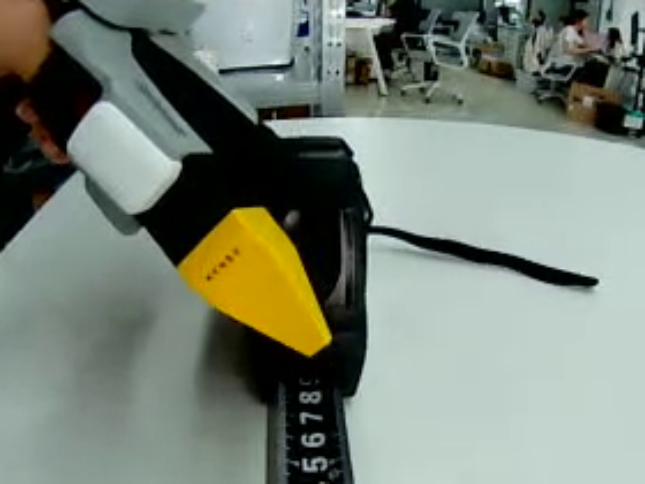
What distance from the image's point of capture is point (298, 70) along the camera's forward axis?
1176 mm

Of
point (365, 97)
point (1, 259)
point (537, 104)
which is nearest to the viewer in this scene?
point (1, 259)

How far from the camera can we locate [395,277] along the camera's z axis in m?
0.253

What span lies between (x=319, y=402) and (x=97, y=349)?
11.4 cm

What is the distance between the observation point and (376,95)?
428.6 cm

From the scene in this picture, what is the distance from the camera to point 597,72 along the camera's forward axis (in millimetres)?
4382

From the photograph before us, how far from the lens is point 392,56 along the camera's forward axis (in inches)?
177.51

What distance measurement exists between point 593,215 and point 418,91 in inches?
174.15

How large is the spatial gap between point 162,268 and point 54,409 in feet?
0.359

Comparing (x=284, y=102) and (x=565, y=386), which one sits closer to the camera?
(x=565, y=386)

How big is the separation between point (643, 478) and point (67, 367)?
0.246 metres

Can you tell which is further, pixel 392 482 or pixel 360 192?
pixel 360 192

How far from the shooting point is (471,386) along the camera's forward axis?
18.3 cm

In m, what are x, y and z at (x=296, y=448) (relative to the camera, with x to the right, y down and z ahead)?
(-0.009, 0.063, 0.141)

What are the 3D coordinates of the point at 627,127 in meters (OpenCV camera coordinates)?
(2.922, -1.294, 4.051)

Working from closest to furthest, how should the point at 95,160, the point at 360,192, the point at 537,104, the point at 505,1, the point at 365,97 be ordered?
1. the point at 95,160
2. the point at 360,192
3. the point at 365,97
4. the point at 537,104
5. the point at 505,1

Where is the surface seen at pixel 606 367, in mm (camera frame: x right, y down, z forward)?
(132, 52, 192)

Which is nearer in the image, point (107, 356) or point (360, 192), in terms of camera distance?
point (360, 192)

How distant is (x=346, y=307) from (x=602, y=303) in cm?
16.6

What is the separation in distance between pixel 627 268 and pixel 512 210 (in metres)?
0.094

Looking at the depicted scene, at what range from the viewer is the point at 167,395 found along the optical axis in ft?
0.588

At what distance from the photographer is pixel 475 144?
1.585 ft

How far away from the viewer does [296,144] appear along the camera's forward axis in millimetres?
171
